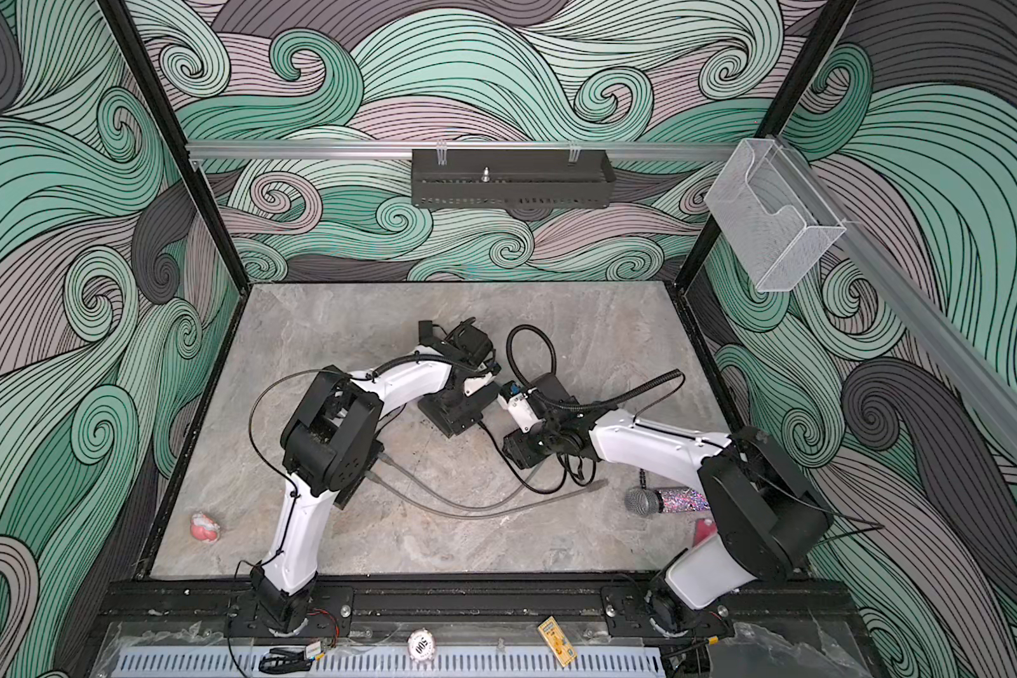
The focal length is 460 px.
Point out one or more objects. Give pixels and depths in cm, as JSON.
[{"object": "upper grey ethernet cable", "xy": [427, 487], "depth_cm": 88.6}, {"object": "yellow tag", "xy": [566, 652], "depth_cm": 70.1}, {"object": "red yellow wire bundle", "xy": [337, 633], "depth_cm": 71.9}, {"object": "white slotted cable duct", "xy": [431, 662], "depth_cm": 70.6}]
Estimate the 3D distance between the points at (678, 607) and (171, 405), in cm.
97.3
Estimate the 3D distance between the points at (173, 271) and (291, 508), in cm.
64.1
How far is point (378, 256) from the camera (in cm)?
123.6
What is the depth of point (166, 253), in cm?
95.2
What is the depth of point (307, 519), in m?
0.582
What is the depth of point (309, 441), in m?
0.552
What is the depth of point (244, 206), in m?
1.113
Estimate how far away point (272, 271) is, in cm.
126.3
